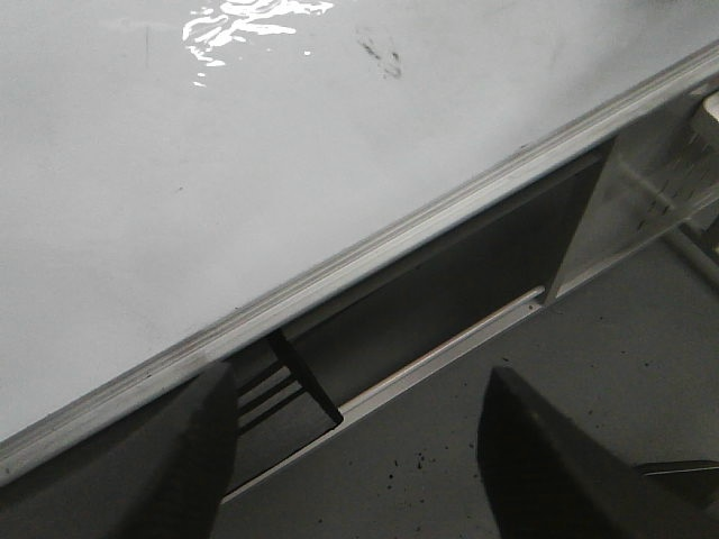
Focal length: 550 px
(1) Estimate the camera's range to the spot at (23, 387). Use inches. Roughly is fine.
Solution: about 10 inches
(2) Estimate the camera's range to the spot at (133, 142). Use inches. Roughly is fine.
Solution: about 9 inches
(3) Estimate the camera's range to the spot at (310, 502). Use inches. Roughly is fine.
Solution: about 40 inches
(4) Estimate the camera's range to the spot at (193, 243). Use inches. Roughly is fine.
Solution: about 10 inches
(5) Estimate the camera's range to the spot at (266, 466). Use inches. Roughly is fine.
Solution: about 24 inches
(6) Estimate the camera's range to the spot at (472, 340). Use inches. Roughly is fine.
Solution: about 27 inches
